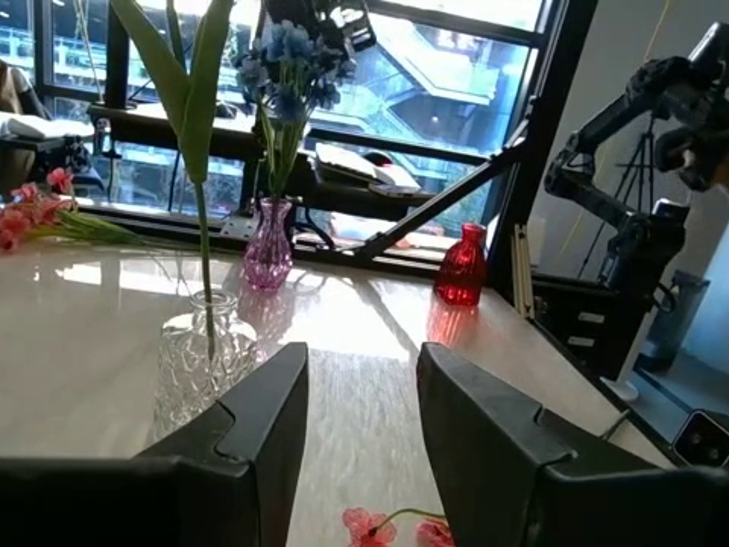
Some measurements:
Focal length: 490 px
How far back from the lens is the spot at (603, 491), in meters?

Approx. 0.048 meters

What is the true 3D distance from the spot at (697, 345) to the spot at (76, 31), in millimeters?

Approx. 4338 millimeters

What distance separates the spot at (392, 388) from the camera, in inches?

Approx. 18.6 inches

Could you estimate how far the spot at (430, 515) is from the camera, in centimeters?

Approx. 32.9 centimeters

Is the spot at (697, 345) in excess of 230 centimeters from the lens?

Yes

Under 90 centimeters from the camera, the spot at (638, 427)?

Yes

